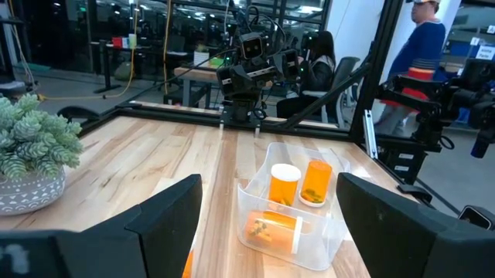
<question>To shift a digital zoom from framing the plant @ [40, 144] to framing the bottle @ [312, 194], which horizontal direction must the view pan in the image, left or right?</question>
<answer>right</answer>
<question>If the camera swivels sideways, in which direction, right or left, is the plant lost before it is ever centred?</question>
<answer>right</answer>
